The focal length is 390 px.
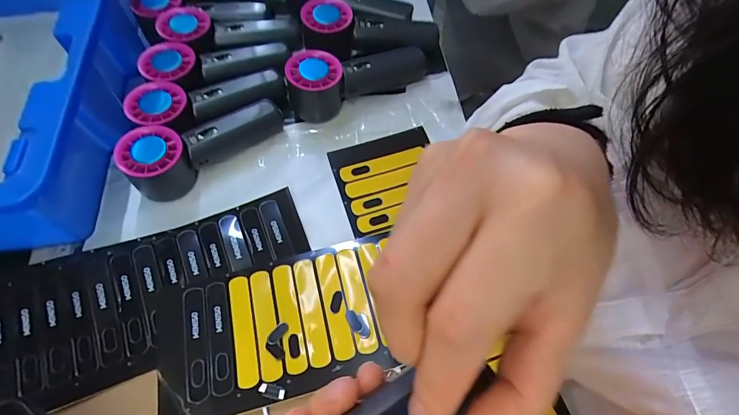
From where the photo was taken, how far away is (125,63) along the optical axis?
17.70 inches

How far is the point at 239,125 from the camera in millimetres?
391

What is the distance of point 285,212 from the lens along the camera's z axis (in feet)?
1.21

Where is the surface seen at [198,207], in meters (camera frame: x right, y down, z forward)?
(-0.174, 0.000, 0.398)

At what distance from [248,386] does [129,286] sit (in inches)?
5.51

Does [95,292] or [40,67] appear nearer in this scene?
[95,292]

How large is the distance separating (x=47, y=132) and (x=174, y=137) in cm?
9.3

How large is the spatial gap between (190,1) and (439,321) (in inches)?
21.29

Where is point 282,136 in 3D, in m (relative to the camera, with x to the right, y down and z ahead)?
(-0.094, -0.077, 0.421)

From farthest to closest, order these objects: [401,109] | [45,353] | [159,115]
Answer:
[401,109], [159,115], [45,353]

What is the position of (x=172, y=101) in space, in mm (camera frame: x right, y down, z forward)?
(-195, -104, 386)

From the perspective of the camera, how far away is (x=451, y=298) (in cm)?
10.2

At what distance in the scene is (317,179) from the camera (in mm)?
391

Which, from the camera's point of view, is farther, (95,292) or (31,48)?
(31,48)

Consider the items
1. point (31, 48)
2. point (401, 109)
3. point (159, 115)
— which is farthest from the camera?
point (31, 48)

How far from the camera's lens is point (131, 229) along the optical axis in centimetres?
39.0

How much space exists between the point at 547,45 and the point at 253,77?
54.9 centimetres

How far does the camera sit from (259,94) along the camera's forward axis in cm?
42.1

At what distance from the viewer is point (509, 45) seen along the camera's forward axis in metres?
0.63

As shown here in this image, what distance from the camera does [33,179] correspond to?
0.29 metres

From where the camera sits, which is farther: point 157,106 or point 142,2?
point 142,2

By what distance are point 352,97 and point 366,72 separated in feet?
0.10

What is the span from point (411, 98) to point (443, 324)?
0.37 metres
